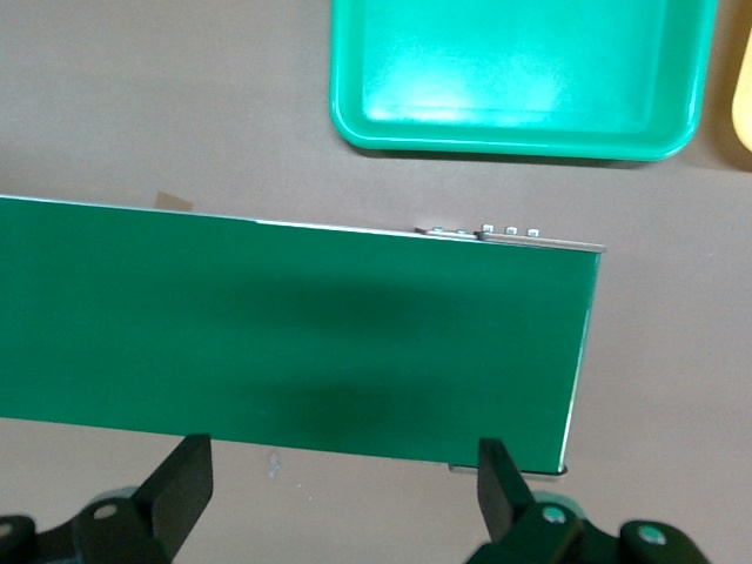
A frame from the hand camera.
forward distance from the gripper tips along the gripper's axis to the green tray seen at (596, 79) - 7.2 inches
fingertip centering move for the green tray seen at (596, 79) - 6.7 inches right; 7.4 inches up
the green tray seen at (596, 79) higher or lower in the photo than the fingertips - higher
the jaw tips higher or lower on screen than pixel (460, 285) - lower
